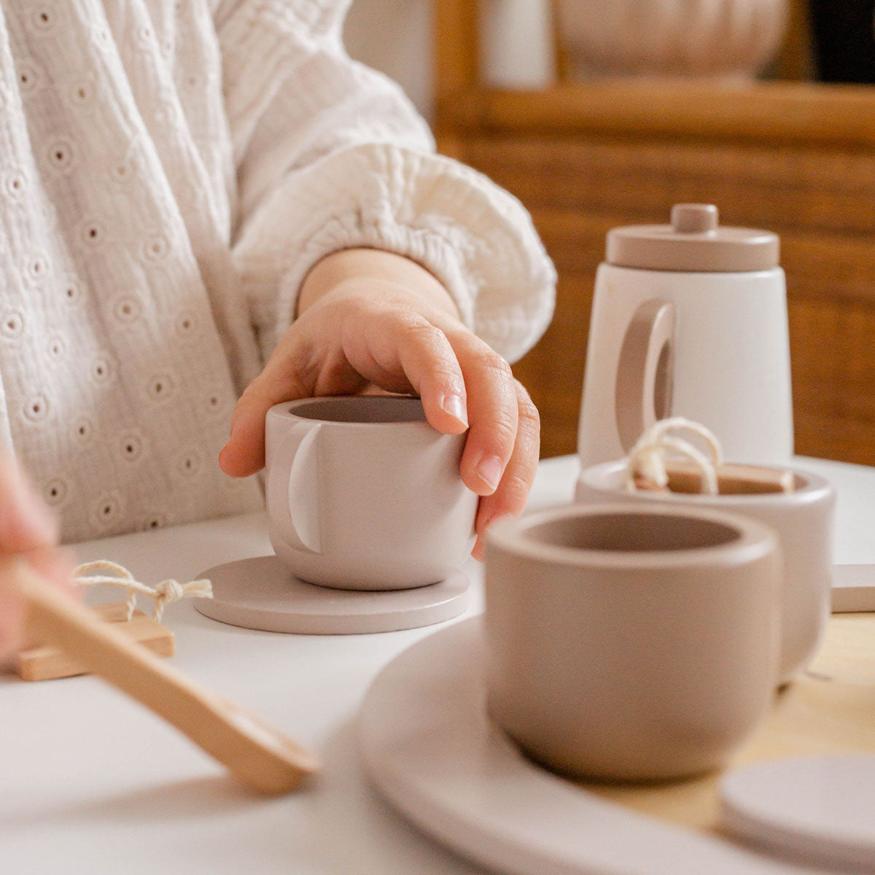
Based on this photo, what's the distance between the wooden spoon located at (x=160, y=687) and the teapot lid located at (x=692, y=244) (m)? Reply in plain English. Just about 0.317 metres.
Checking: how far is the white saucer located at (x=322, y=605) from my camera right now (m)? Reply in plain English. 0.506 metres.
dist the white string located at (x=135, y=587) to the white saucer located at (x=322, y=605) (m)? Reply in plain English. Roughly 0.052 metres.
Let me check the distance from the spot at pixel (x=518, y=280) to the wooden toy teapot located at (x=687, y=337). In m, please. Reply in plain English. Looks like 0.137 metres.
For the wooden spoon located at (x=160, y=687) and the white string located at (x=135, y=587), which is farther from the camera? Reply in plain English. the white string
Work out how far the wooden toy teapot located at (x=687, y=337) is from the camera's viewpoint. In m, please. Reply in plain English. Roughly 0.632 metres from the viewpoint.
